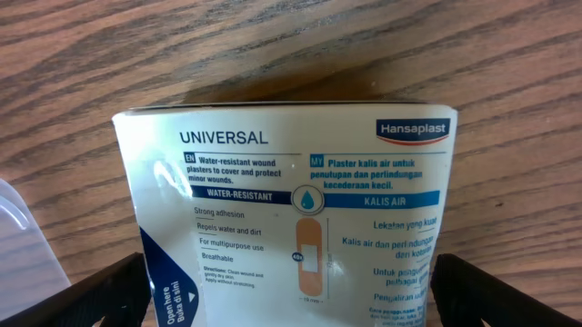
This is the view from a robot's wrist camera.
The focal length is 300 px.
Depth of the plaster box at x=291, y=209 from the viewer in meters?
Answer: 0.072 m
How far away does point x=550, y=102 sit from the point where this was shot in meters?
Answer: 0.100 m
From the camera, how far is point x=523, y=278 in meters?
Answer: 0.120 m
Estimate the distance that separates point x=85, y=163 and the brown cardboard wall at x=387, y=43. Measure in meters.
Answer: not in the image
